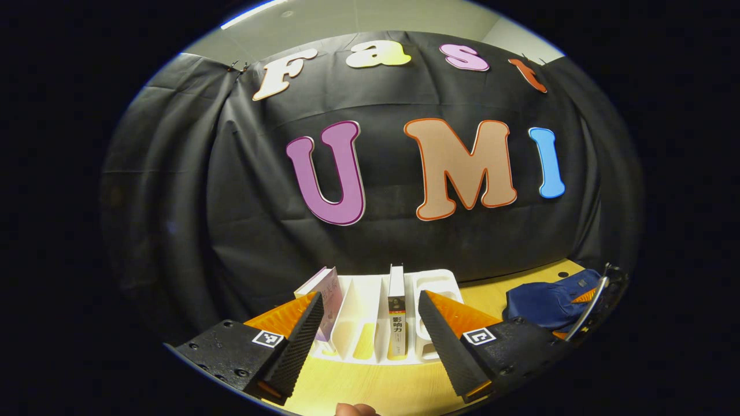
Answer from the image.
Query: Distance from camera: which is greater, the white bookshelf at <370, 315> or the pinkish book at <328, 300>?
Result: That's the white bookshelf.
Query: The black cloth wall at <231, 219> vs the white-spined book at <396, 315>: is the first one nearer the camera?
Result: no
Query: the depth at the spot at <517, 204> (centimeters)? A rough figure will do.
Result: Estimated at 48 cm.
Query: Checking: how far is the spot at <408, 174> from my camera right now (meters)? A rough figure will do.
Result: Roughly 0.51 m.
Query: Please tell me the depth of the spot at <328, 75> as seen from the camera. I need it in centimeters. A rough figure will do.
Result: Maybe 49 cm.
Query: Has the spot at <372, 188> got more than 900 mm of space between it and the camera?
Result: no
